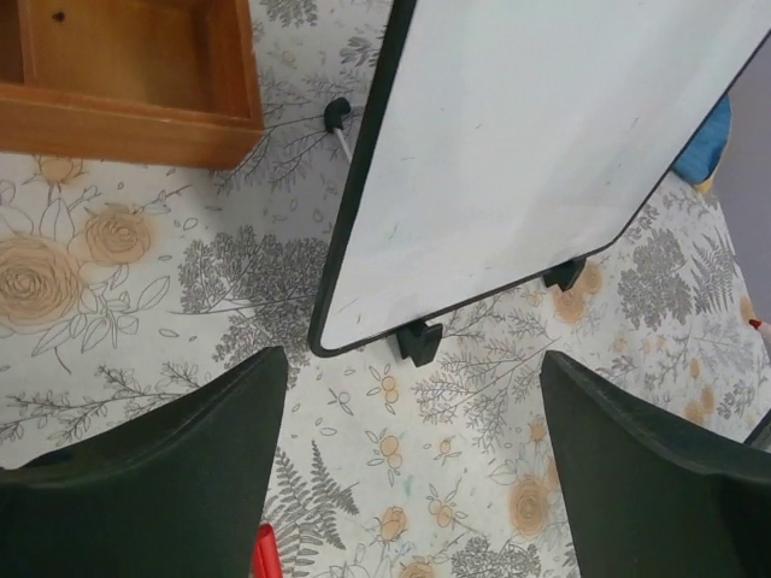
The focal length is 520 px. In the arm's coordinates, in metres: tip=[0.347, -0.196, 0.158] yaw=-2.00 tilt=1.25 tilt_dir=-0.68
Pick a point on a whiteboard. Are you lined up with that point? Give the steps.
Whiteboard: at (540, 105)
Spot straight below the gripper: (243, 398)
Gap right in the image: about 0.064 m
Gap up in the image: about 0.116 m
Image right, in the arm's axes = (cos(yaw), sin(yaw)) = (cos(-2.00), sin(-2.00)) = (-0.416, -0.909)
Image up, in the arm's axes = (-sin(yaw), cos(yaw)) = (0.909, -0.416)
Move = gap right * image right + gap up * image up = 0.064 * (-0.416, -0.909) + 0.116 * (0.909, -0.416) = (0.079, -0.106) m
Target = tip + move = (0.347, -0.196) + (0.079, -0.106) = (0.426, -0.302) m
Distance to move = sqrt(0.079^2 + (-0.106)^2) = 0.132 m
Lined up (within 0.02 m)? 0.132 >= 0.02, so no
